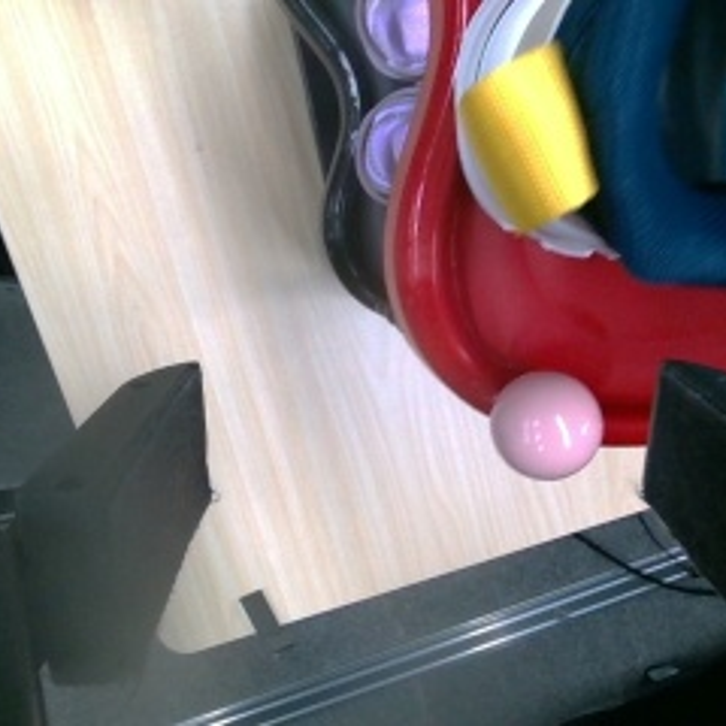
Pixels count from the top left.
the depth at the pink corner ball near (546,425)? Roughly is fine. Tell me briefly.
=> The pink corner ball near (546,425) appears at a camera distance of 18 cm.
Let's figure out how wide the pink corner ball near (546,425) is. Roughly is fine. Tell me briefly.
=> The pink corner ball near (546,425) is approximately 3 cm in width.
